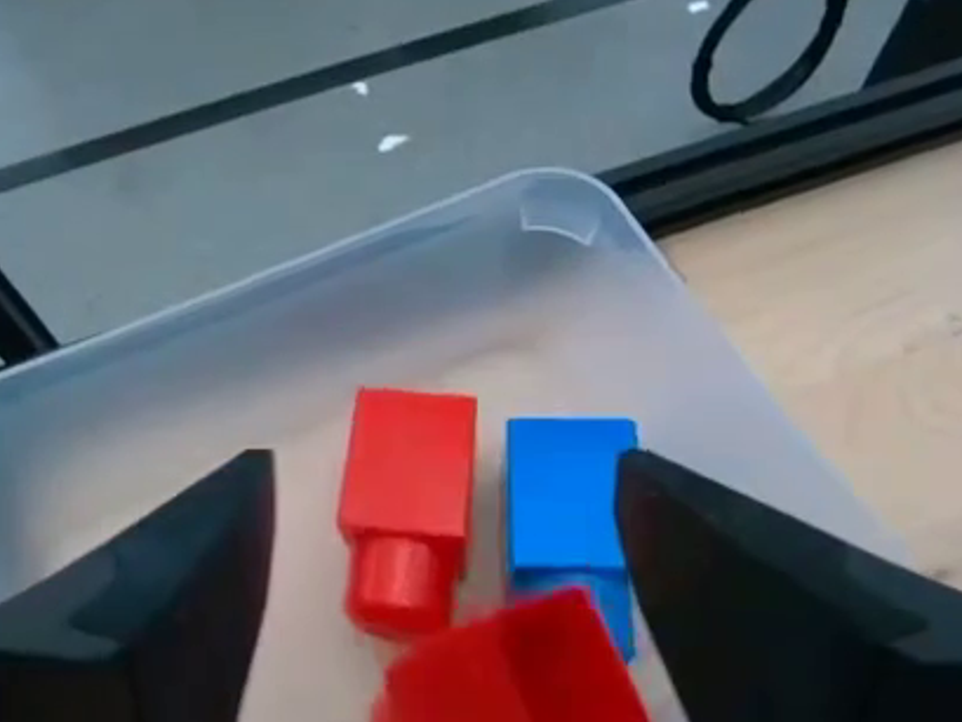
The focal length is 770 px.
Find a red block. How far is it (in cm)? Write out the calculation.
Pixel: (408, 469)
Opposite edges: (394, 638), (414, 394)
Size in pixels = sqrt((414 - 394)^2 + (638 - 394)^2) = 245 px
Physical size ≈ 5.8 cm
Distance from the camera = focal length * physical size / size in pixels = 770 * 5.8 / 245 = 18.2 cm
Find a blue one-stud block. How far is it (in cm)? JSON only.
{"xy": [560, 450], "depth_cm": 18.2}
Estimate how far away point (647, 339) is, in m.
0.19
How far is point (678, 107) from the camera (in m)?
1.45
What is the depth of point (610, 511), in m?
0.17
